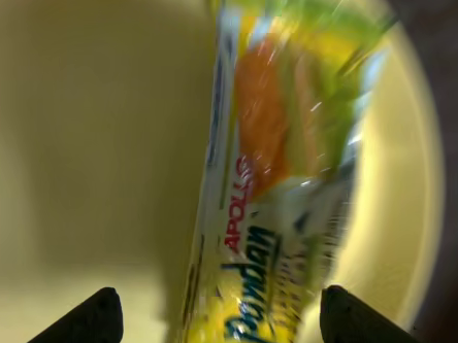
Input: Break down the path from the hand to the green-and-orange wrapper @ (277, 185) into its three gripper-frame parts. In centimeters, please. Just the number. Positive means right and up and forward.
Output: (2.1, 2.1, 3.3)
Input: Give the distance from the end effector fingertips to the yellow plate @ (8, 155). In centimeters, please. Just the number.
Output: 8.3
